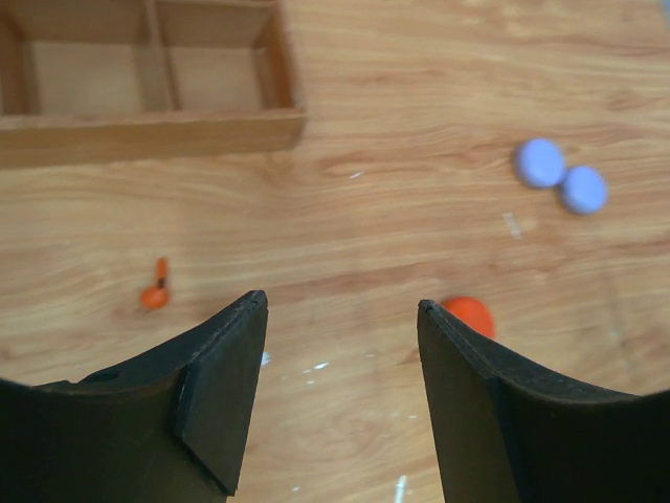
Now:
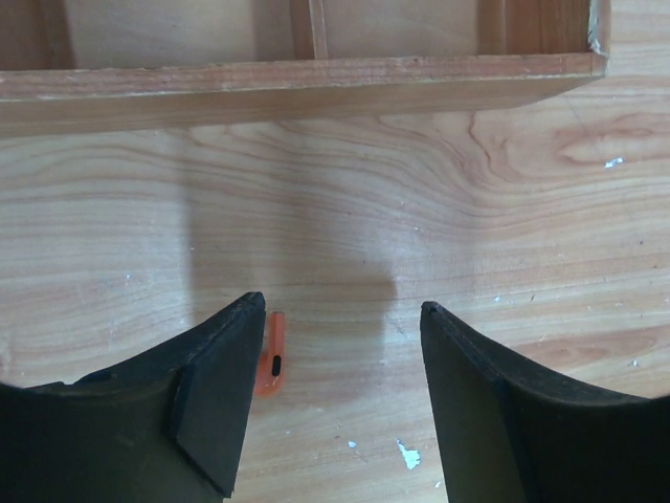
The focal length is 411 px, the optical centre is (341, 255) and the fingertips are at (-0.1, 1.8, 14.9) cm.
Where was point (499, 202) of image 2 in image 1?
[295, 197]
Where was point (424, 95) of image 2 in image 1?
[228, 133]
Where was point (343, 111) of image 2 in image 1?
[190, 149]
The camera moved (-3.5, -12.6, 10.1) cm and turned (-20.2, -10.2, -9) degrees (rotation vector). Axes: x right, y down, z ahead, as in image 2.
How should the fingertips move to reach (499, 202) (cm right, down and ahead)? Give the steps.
Same point in image 1: (295, 197)
Lens distortion: small
Corrected for the turn = (295, 197) rotated by (20.2, 10.2, 9) degrees = (391, 33)
Shift in y = 33 - 202 = -169 px
Pixels from centre = 33 - 255 = -222 px
Depth = (focal length · move down - pixels from centre · move ahead) / shift = (411 · (-12.6) - (-222) · 10.1) / (-169) = (-5178.6 - (-2242.2)) / (-169) = -2936.4 / (-169) = 17.4 cm
Right of the camera = (x - centre x) · depth / focal length = (499 - 341) · 17.4 / 411 = 6.7 cm
Down from the camera = (y - centre y) · depth / focal length = (202 - 255) · 17.4 / 411 = -2.2 cm
Offset = (right, down, depth) - fingertips = (6.7, -2.2, 17.4) - (-0.1, 1.8, 14.9) = (6.8, -4.0, 2.5) cm
Between the fingers? no
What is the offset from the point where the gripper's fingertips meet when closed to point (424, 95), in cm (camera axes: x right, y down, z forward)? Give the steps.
Same point in image 1: (228, 133)
Lens distortion: small
Corrected for the turn = (228, 133) rotated by (20.2, 10.2, 9) degrees = (326, -58)
Shift in y = -58 - 95 = -153 px
Pixels from centre = -58 - 255 = -313 px
Depth = (focal length · move down - pixels from centre · move ahead) / shift = (411 · (-12.6) - (-313) · 10.1) / (-153) = (-5178.6 - (-3161.3)) / (-153) = -2017.3 / (-153) = 13.2 cm
Right of the camera = (x - centre x) · depth / focal length = (424 - 341) · 13.2 / 411 = 2.7 cm
Down from the camera = (y - centre y) · depth / focal length = (95 - 255) · 13.2 / 411 = -5.1 cm
Offset = (right, down, depth) - fingertips = (2.7, -5.1, 13.2) - (-0.1, 1.8, 14.9) = (2.8, -6.9, -1.7) cm
Between the fingers? no
